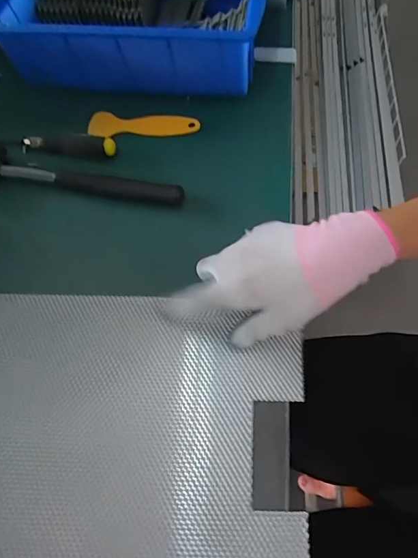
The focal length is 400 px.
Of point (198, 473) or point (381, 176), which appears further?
point (381, 176)

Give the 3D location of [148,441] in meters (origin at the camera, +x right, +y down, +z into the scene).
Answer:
(-0.047, 0.129, 0.340)

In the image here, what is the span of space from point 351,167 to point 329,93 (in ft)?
0.558

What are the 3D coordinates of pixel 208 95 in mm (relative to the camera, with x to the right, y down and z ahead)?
(0, -218, 468)

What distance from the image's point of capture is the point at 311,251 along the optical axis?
0.287 m

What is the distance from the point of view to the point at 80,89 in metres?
0.491

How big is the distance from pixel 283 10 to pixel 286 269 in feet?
1.453

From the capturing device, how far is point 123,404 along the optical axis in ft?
1.162

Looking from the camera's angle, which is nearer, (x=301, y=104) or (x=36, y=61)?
(x=36, y=61)

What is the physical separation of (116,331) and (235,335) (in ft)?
0.365

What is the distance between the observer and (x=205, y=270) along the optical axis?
33.6 centimetres

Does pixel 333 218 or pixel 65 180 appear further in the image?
pixel 65 180

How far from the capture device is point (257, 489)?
30.3 cm

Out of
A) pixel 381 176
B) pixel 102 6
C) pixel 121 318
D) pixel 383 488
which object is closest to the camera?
pixel 121 318

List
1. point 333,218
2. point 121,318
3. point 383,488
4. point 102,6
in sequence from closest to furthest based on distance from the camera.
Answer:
point 333,218 < point 121,318 < point 383,488 < point 102,6

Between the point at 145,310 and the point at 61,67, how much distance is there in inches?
11.91

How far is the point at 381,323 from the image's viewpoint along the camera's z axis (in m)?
0.507

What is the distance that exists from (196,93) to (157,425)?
36.0 cm

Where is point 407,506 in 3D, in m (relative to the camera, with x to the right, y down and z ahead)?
(0.197, 0.224, 0.391)

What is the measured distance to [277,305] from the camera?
301 millimetres

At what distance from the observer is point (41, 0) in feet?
1.645

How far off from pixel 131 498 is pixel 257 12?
0.471 metres

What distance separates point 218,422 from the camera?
33.2 centimetres
